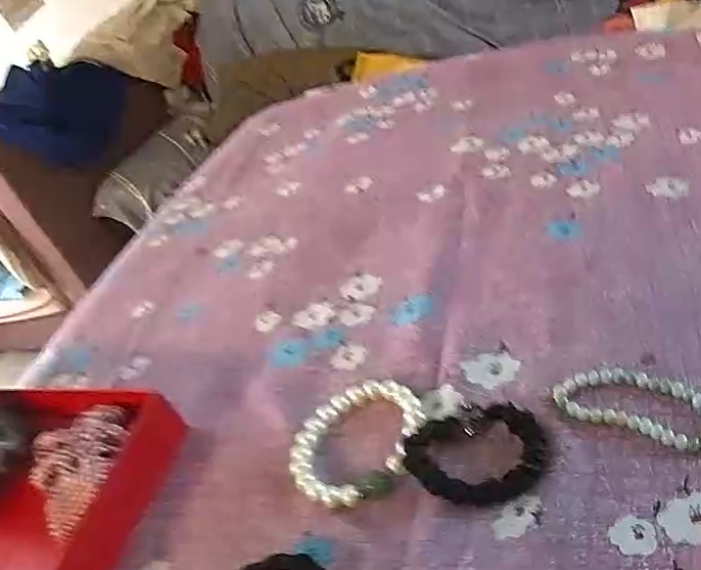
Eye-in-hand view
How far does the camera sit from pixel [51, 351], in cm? 52.2 centimetres.
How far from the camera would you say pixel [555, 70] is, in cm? 54.9 centimetres.
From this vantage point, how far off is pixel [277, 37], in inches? 71.7 inches.
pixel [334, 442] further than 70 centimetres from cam No.
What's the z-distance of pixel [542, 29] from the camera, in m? 1.410 metres.
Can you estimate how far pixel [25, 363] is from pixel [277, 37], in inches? 70.1 inches.
